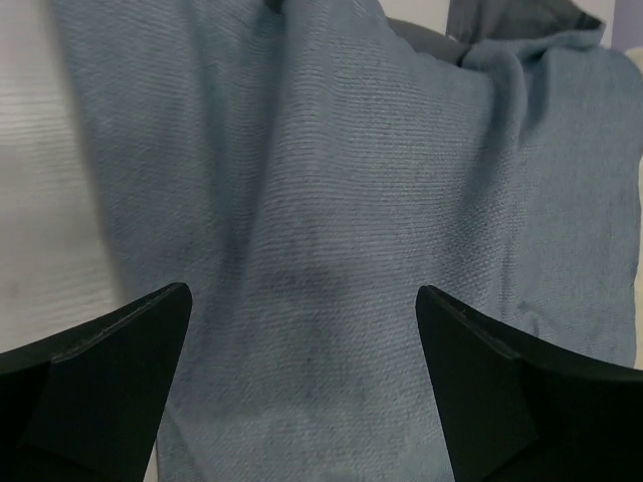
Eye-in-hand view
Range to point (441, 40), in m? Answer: That's 0.324 m.
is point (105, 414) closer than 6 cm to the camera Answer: Nope
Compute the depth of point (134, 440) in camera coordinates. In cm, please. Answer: The camera is 10.3 cm from point (134, 440).
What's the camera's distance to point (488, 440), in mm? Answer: Approximately 88 mm.
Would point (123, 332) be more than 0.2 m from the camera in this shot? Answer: Nope
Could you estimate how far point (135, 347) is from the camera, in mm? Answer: About 105 mm from the camera.
